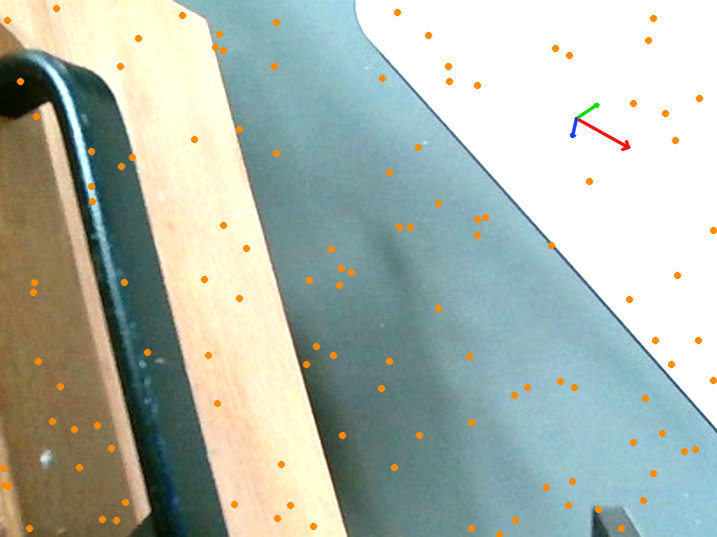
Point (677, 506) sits 33.7 centimeters from the camera.
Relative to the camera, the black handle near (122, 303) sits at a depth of 13.6 centimeters.
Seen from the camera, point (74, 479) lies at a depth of 15.8 centimeters.
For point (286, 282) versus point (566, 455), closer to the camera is point (566, 455).
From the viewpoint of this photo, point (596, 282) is 35.4 centimeters away.
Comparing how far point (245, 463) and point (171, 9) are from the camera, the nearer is point (245, 463).
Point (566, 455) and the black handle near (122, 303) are 29.5 centimeters apart.
